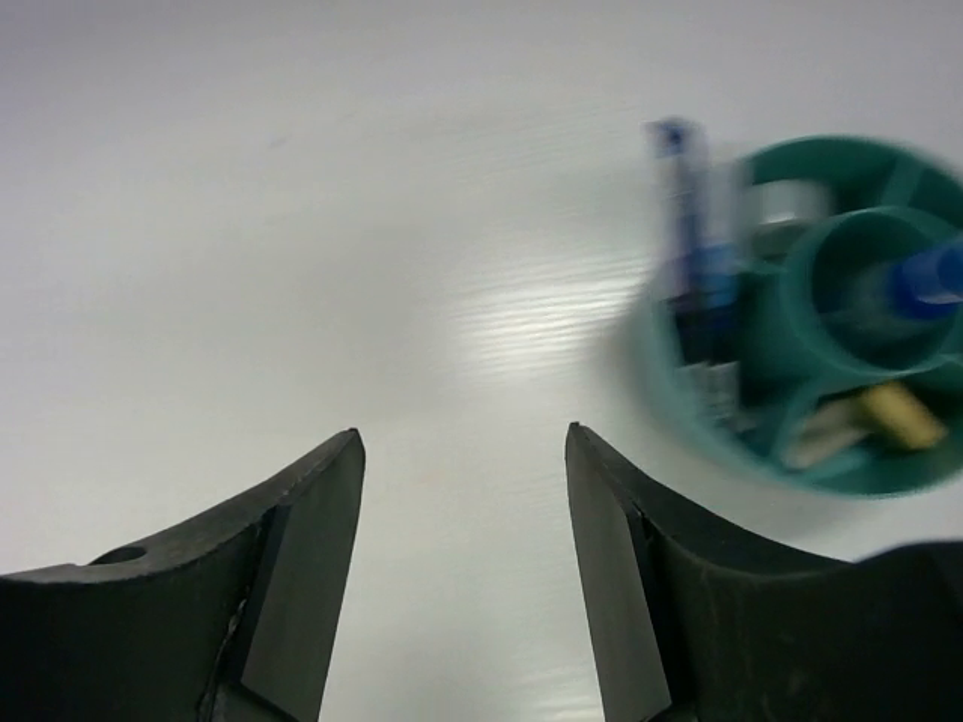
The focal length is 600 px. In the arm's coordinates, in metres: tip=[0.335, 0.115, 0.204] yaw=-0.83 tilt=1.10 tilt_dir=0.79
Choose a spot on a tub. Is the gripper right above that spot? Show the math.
Tub: at (774, 334)
Spot straight below the gripper: (509, 473)
Gap right in the image ≈ 0.113 m
Gap up in the image ≈ 0.047 m
Image right, in the arm's axes = (cos(yaw), sin(yaw)) = (cos(-0.83), sin(-0.83)) = (0.675, -0.738)
Image up, in the arm's axes = (-sin(yaw), cos(yaw)) = (0.738, 0.675)
Move = gap right · image right + gap up · image up = 0.113 · (0.675, -0.738) + 0.047 · (0.738, 0.675) = (0.111, -0.052) m
Goal = tip + move = (0.335, 0.115) + (0.111, -0.052) = (0.446, 0.063) m
Length of the move = √(0.111² + (-0.052)²) = 0.123 m
Lined up (within 0.02 m)? 0.123 ≥ 0.02, so no
